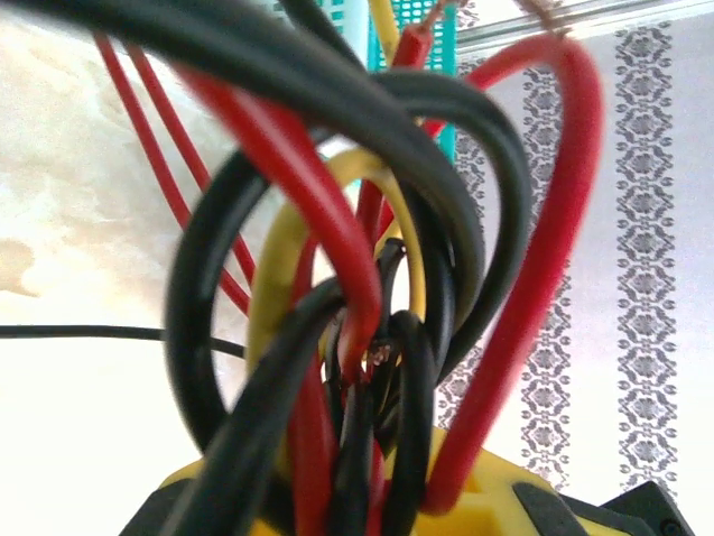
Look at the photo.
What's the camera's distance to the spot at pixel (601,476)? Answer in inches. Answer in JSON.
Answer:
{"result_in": 25}
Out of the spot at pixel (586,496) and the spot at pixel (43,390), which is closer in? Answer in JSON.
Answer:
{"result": "spot at pixel (43,390)"}
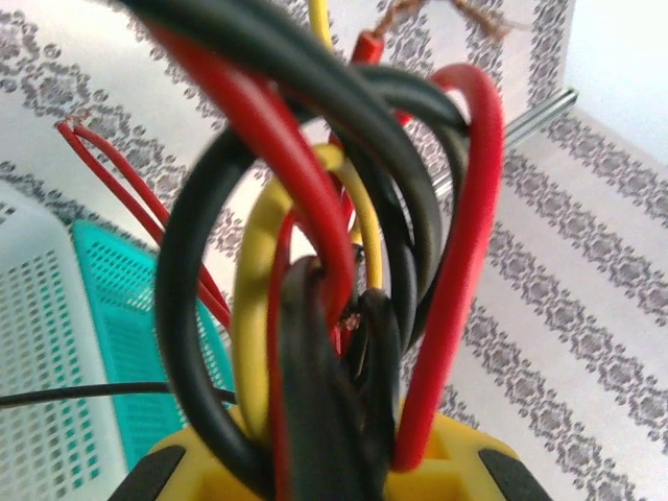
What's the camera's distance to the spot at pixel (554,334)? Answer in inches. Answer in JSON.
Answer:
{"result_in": 28}
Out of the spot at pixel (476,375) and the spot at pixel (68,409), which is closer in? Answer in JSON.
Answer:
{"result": "spot at pixel (68,409)"}
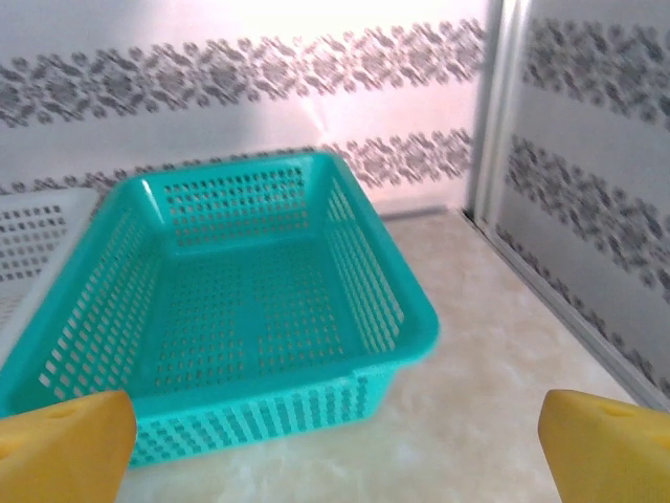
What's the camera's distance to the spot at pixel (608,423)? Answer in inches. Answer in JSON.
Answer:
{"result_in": 3}
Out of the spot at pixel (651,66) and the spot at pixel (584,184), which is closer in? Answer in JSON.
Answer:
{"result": "spot at pixel (651,66)"}
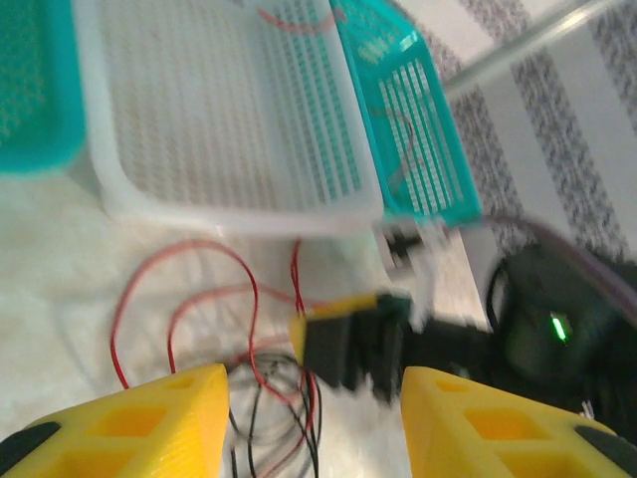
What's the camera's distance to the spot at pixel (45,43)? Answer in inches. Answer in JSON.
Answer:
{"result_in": 8}
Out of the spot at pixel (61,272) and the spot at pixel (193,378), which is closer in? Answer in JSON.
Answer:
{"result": "spot at pixel (193,378)"}
